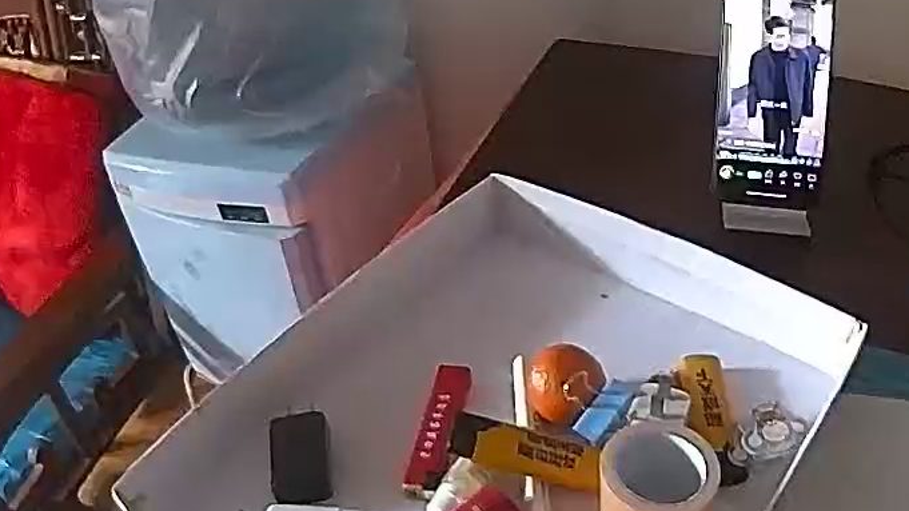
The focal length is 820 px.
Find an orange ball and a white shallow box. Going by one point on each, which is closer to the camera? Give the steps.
Orange ball: at (562, 382), depth ≈ 39.9 cm
White shallow box: at (373, 346), depth ≈ 46.0 cm
Comparison: 39.9 < 46.0
Answer: orange ball
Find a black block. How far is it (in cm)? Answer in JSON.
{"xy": [302, 455], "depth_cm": 38.8}
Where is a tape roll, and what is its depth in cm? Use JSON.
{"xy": [656, 495], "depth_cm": 34.2}
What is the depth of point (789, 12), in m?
0.486
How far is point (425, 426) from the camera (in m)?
0.406
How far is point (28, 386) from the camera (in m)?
0.740
